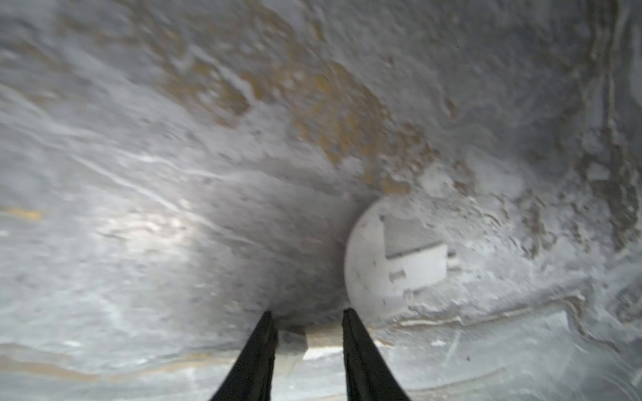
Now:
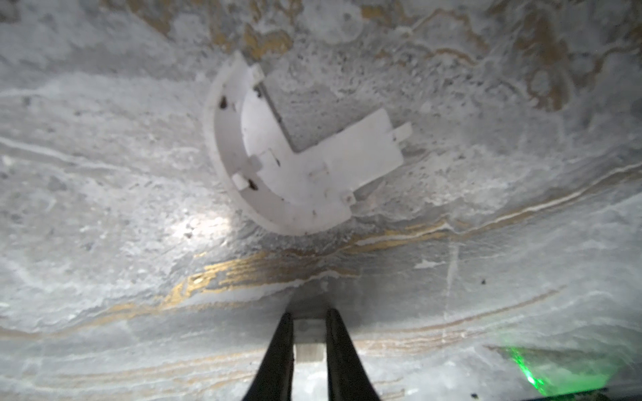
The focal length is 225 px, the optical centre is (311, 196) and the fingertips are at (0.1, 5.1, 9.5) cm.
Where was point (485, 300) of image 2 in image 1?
[465, 371]
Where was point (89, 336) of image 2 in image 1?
[150, 381]
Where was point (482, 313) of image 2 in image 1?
[460, 381]
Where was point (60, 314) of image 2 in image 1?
[131, 358]
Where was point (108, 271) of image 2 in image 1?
[201, 323]
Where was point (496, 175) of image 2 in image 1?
[493, 291]
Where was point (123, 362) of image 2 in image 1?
out of view
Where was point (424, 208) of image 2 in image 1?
[449, 305]
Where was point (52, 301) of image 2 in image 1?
[130, 345]
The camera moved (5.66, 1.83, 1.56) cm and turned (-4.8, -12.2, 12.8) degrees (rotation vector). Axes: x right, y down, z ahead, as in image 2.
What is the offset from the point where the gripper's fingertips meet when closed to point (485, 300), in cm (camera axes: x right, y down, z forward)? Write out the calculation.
Same point in image 1: (465, 371)
Lens distortion: small
Corrected for the turn = (465, 371) rotated by (4.8, 12.2, -12.8) degrees = (577, 327)
Disparity in x = 577 - 485 = 92 px
Pixels from centre = 577 - 311 = 266 px
Depth = (focal length · move right - pixels from centre · move ahead) / disparity = (225 · 5.66 - 266 · 1.56) / 92 = (1273.5 - 414.96) / 92 = 858.54 / 92 = 9.3 cm
Right of the camera ≈ 7.2 cm
Down from the camera ≈ 4.0 cm
Offset = (right, down, depth) - fingertips = (7.2, 4.0, 9.3) - (0.1, 5.1, 9.5) = (7.1, -1.1, -0.2) cm
Between the fingers? no
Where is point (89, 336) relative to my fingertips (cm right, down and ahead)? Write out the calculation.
Same point in image 1: (150, 381)
Lens distortion: small
Corrected for the turn = (150, 381) rotated by (4.8, 12.2, -12.8) degrees = (255, 357)
Disparity in x = 255 - 89 = 166 px
Pixels from centre = 255 - 311 = -56 px
Depth = (focal length · move right - pixels from centre · move ahead) / disparity = (225 · 5.66 - (-56) · 1.56) / 166 = (1273.5 - (-87.36)) / 166 = 1360.86 / 166 = 8.2 cm
Right of the camera ≈ -8.1 cm
Down from the camera ≈ 4.8 cm
Offset = (right, down, depth) - fingertips = (-8.1, 4.8, 8.2) - (0.1, 5.1, 9.5) = (-8.2, -0.3, -1.3) cm
Between the fingers? no
